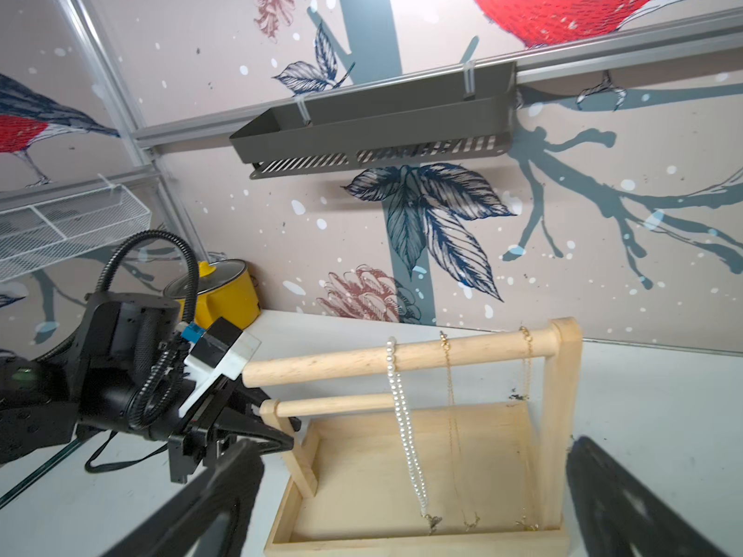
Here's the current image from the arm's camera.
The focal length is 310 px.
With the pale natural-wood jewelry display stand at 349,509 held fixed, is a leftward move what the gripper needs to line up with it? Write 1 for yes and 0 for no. 1
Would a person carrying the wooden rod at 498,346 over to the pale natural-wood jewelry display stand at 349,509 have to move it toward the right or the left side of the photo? left
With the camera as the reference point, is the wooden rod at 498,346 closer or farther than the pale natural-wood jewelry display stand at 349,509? closer
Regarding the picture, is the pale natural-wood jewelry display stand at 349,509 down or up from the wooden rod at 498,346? down
